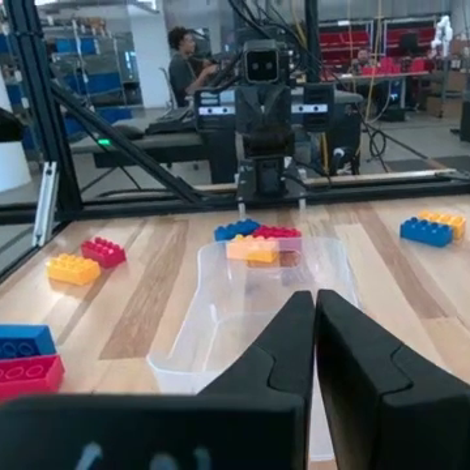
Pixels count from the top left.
Operator: How far left or right of the fingertips is the blue block @ [5, 341]?
Robot: Left: 252 millimeters
Operator: Along the gripper's pointing direction, how far is the fingertip plane from the blue block @ [5, 341]?
Robot: 220 millimeters
